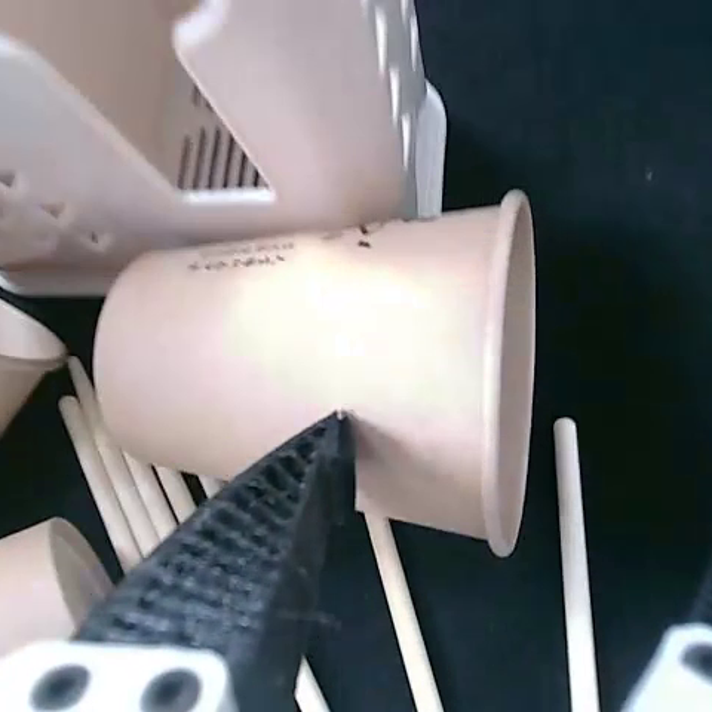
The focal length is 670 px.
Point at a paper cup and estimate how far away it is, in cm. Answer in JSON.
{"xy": [398, 325], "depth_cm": 12.5}
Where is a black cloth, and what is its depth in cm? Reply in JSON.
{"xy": [694, 144], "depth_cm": 18.4}
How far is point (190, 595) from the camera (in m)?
0.088
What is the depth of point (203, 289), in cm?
14.7
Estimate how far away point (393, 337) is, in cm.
12.5
